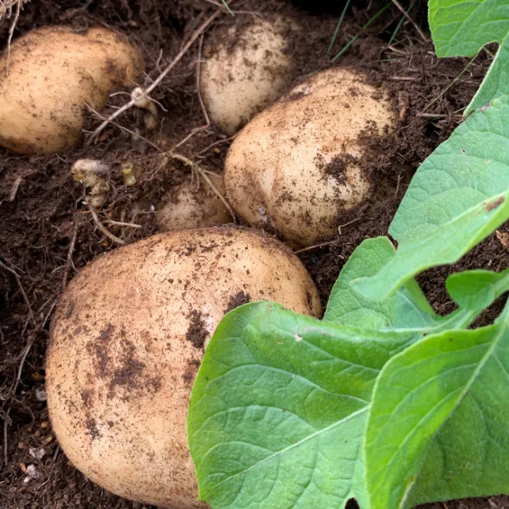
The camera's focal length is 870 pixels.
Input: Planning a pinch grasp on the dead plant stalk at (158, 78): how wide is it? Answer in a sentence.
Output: I'd put it at 0.1 inches.
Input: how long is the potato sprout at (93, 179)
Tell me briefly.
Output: Somewhere around 0.8 inches.
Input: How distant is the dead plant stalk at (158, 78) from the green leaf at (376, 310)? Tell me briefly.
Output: Approximately 6.6 inches.
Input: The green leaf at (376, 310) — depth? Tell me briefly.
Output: Somewhere near 11.8 inches.
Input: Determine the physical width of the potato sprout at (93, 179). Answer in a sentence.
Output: My estimate is 0.6 inches.
